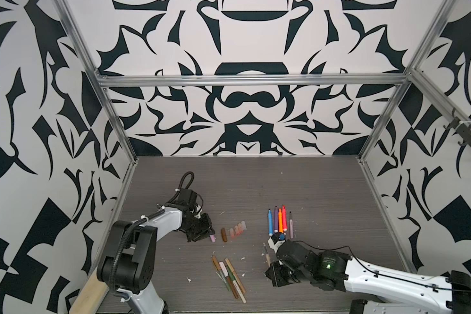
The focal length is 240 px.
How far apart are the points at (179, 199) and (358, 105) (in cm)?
85.9
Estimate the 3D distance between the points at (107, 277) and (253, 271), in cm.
51.8
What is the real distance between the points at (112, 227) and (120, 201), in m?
0.683
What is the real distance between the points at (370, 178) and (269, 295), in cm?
78.4
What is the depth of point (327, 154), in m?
1.273
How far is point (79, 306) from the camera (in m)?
0.757
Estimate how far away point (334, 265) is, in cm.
54.9
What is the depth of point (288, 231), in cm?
96.5
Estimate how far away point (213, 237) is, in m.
0.921
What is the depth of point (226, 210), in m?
1.026
